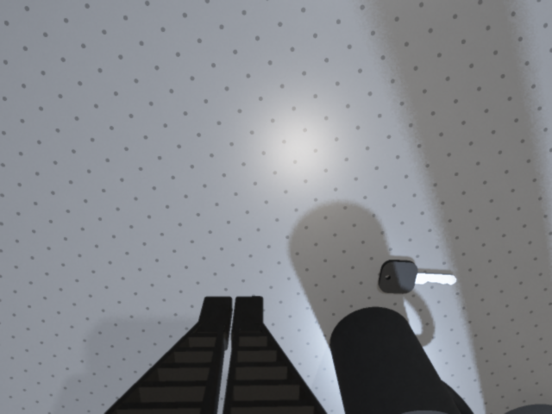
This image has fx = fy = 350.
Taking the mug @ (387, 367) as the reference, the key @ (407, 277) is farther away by 1.7 inches.
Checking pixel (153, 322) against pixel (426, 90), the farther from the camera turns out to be pixel (153, 322).
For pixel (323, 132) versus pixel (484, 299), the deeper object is pixel (484, 299).
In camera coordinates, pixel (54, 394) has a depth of 11.7 inches.
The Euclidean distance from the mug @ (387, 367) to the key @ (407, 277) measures 2.8 inches.
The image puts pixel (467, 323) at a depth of 11.1 inches.
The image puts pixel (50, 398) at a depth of 11.8 inches.
